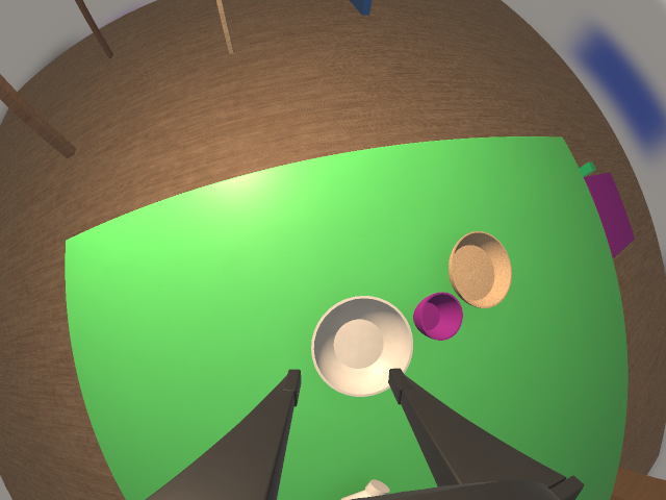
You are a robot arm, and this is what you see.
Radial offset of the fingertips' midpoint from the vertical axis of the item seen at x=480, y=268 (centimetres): 22.6
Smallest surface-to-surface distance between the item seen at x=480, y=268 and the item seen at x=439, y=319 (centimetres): 1.4
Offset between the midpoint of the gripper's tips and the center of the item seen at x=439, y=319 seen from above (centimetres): 13.7
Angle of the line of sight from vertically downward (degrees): 15
